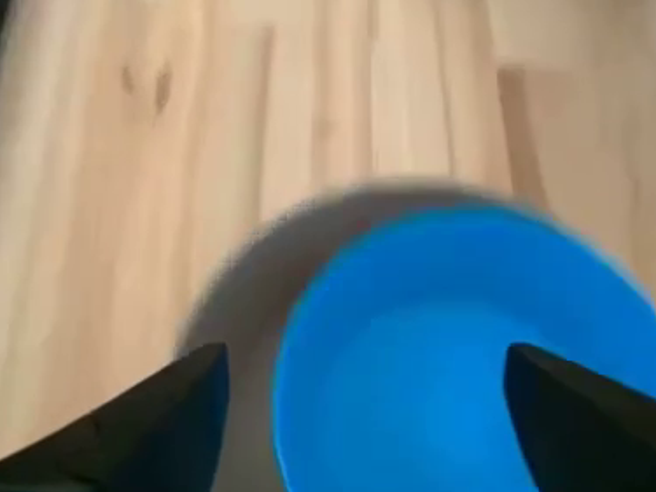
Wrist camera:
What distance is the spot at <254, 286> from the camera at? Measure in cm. 21.1
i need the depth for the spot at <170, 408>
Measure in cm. 7.6
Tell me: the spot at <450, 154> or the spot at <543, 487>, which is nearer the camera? spot at <543, 487>
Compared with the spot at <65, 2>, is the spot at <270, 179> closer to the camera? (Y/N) Y.
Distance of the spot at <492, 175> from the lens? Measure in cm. 26.7
